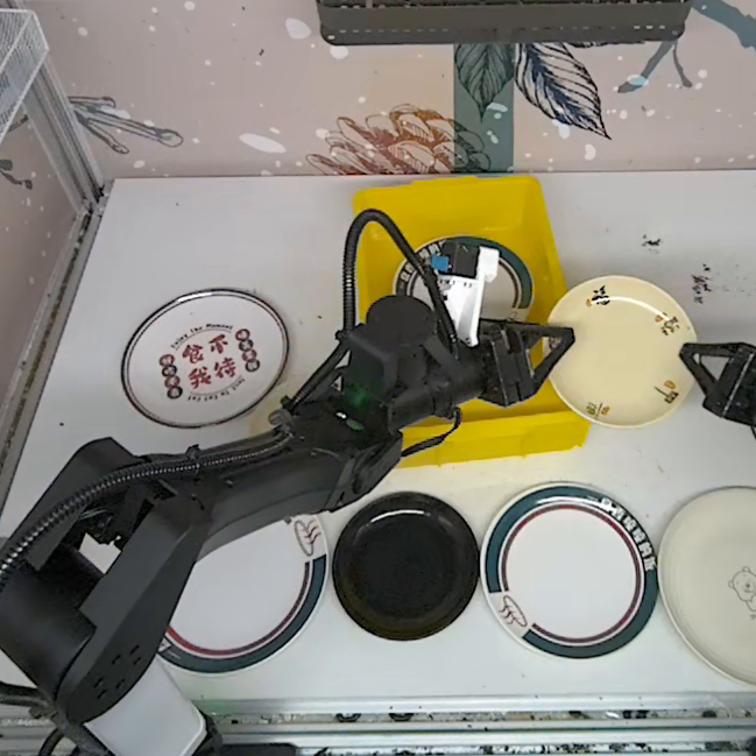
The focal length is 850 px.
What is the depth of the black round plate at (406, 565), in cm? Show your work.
Physical size ≈ 14.6 cm
Endpoints: (346, 608), (465, 522)
Size in the image = √((465 - 346)² + (608 - 522)²) = 147 px
Distance = focal length × physical size / size in the image = 850 × 14.6 / 147 = 84.4 cm
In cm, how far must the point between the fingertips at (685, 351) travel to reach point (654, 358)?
3.1
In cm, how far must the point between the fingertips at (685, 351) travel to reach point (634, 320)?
5.7
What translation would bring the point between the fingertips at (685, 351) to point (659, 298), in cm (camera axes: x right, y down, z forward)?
-2.1, -5.1, 1.8
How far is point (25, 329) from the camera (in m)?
1.15
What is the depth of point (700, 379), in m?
0.80
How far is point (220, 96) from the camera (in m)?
1.19
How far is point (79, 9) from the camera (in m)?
1.09
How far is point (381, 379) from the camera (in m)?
0.66
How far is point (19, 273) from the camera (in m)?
1.16
